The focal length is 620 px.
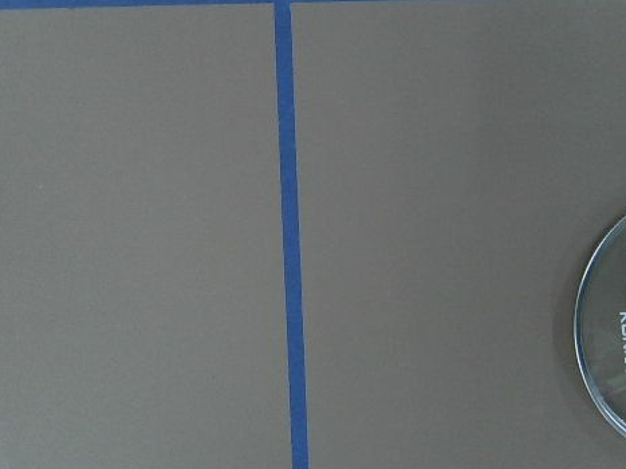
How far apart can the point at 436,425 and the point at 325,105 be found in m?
0.21

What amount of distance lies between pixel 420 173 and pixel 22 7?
0.836 feet

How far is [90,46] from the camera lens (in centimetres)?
36.1

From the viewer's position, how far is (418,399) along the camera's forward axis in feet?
1.27

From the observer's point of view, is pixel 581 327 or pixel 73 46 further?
pixel 581 327

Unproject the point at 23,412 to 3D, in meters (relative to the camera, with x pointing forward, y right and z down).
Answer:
(0.368, -0.173, 0.107)

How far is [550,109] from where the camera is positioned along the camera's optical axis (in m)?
0.38

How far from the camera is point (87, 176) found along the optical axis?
1.195ft

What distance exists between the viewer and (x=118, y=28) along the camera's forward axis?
1.187 feet

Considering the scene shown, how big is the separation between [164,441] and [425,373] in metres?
0.16

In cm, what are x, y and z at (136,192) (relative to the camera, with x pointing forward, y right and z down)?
(36.7, -10.5, -2.5)

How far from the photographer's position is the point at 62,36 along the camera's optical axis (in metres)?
0.36

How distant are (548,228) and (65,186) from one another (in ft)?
0.96

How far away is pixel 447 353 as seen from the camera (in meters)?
0.39

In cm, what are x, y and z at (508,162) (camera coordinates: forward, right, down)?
(38.3, 11.9, -4.4)

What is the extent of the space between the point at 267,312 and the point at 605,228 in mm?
214

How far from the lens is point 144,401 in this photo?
14.68 inches

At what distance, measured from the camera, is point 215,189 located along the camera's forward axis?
37.0cm

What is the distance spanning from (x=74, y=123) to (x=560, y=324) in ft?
1.05

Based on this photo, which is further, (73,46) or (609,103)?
(609,103)
